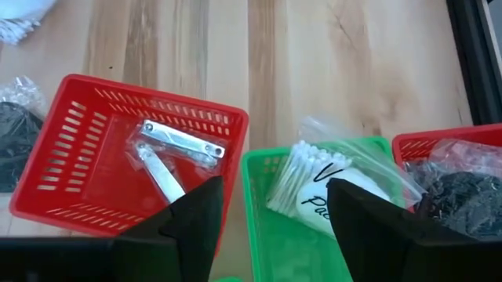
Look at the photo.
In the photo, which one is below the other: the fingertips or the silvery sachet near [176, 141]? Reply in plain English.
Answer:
In the photo, the fingertips are below the silvery sachet near [176, 141].
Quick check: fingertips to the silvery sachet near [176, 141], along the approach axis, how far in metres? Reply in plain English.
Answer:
About 0.127 metres, forward only.
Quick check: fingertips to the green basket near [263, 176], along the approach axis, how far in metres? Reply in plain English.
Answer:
About 0.096 metres, forward only.
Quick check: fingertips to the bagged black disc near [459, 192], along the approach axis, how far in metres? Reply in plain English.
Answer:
About 0.076 metres, forward only.
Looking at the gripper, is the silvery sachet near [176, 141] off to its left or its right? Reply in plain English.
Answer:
Left, as far as I can tell.
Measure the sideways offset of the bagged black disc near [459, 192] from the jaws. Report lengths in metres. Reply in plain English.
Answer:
Roughly 0.153 metres right for the bagged black disc near [459, 192].
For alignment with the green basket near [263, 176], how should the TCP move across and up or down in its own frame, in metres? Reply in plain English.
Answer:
To line the gripper up with the green basket near [263, 176] in its own frame, it should move 0.001 metres left and 0.047 metres down.
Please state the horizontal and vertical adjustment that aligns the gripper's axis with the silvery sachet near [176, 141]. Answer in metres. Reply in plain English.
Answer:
To line the gripper up with the silvery sachet near [176, 141] in its own frame, it should move 0.081 metres left and 0.027 metres down.
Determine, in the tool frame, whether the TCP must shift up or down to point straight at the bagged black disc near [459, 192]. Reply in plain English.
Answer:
To aim directly at the bagged black disc near [459, 192], the end effector must shift, in its own frame, down.
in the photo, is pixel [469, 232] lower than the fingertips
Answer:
Yes.
